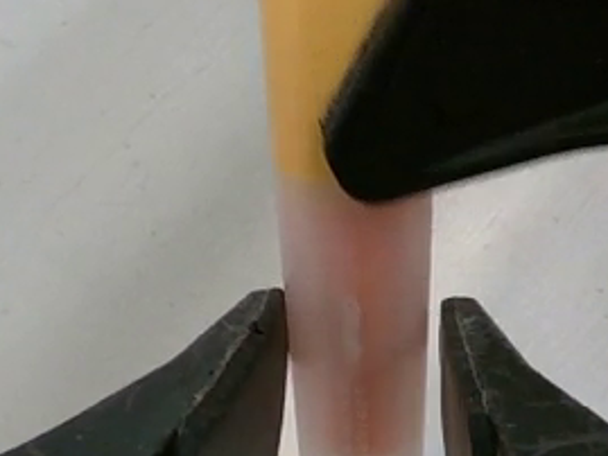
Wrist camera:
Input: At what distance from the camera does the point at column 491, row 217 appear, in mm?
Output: 356 mm
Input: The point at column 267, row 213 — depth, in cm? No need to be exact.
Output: 37 cm
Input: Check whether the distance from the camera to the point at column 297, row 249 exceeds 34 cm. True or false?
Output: false
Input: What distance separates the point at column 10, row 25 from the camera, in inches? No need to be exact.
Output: 16 in
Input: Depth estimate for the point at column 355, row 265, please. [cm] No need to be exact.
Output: 13 cm
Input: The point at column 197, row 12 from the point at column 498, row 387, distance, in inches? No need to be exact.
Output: 13 in
